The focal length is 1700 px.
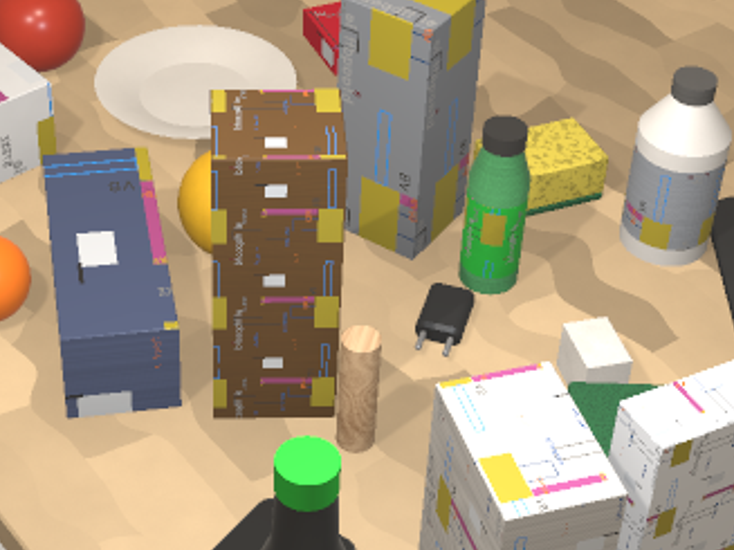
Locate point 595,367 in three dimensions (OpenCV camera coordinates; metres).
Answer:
(0.146, 0.059, 1.098)

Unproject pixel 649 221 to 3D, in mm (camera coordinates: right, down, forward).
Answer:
(201, -38, 1218)

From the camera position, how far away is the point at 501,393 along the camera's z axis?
2.904ft

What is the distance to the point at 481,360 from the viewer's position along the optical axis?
1153 millimetres

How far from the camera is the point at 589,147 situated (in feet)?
4.19

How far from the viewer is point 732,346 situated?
46.29 inches

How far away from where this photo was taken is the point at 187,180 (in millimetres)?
1187

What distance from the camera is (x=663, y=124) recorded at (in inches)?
46.44

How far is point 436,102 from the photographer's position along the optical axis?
45.38 inches

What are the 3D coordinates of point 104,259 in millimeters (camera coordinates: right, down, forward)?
(-171, -10, 1105)

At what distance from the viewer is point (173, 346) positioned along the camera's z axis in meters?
1.07

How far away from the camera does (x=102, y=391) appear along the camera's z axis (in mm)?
1081
